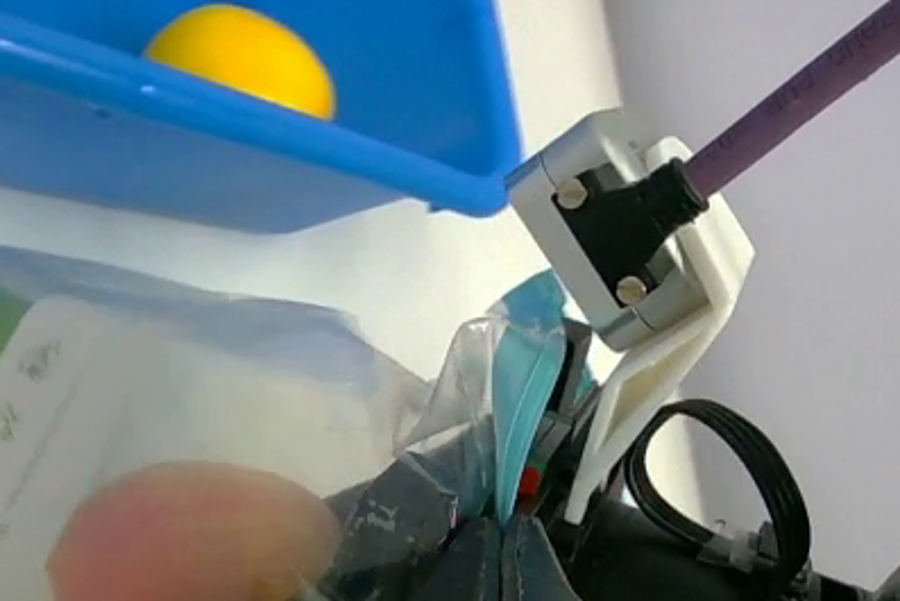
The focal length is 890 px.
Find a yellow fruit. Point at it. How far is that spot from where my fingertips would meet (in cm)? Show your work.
Where the fingertips would meet: pixel (500, 542), depth: about 14.9 cm
Yellow fruit: pixel (243, 51), depth: about 34.7 cm
Forward = object depth - fingertip depth = 34.7 - 14.9 = 19.8 cm
Right of the fingertips: about -10.0 cm
Down from the fingertips: about -16.8 cm
Total distance = sqrt(forward^2 + right^2 + down^2) = sqrt(19.8^2 + (-10.0)^2 + (-16.8)^2) = 27.8 cm
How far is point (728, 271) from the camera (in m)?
0.16
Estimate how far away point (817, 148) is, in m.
0.75
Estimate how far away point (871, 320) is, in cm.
72.0
